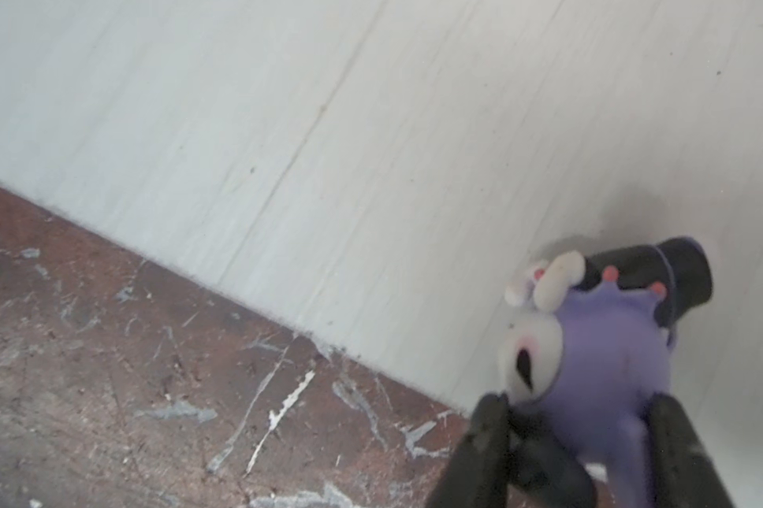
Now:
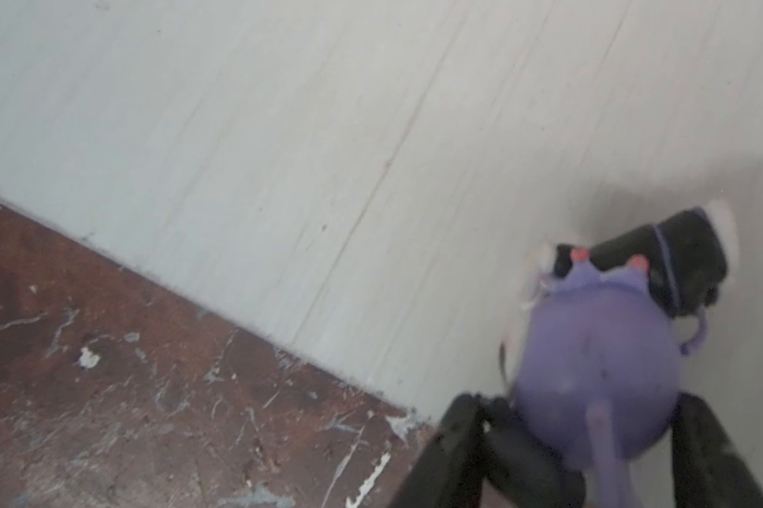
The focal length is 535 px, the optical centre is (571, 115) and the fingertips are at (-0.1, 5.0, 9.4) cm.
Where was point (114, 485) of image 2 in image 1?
[19, 397]
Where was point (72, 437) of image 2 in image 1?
out of view
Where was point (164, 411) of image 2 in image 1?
[72, 327]
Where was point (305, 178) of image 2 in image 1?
[231, 118]
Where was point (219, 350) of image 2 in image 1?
[132, 269]
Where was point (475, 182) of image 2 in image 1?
[414, 134]
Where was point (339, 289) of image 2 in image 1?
[268, 233]
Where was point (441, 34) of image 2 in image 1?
out of view
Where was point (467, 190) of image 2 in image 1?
[405, 142]
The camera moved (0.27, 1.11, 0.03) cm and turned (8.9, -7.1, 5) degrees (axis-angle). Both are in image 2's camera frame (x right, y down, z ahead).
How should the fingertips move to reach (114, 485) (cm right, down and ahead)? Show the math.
In image 1: (19, 397)
Lens distortion: small, but non-square pixels can throw off triangulation
Estimated depth ≈ 15.7 cm
Right of the camera ≈ -13.5 cm
Down from the camera ≈ 10.2 cm
Offset = (right, down, depth) − fingertips = (-13.5, 10.2, 15.7) − (-0.1, 5.0, 9.4) = (-13.4, 5.2, 6.3) cm
Between the fingers? no
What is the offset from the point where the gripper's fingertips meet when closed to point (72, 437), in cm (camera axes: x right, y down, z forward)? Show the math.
In image 1: out of view, so can't triangulate
Estimated depth ≈ 15.9 cm
Right of the camera ≈ -14.9 cm
Down from the camera ≈ 9.0 cm
Offset = (right, down, depth) − fingertips = (-14.9, 9.0, 15.9) − (-0.1, 5.0, 9.4) = (-14.8, 4.0, 6.5) cm
Between the fingers? no
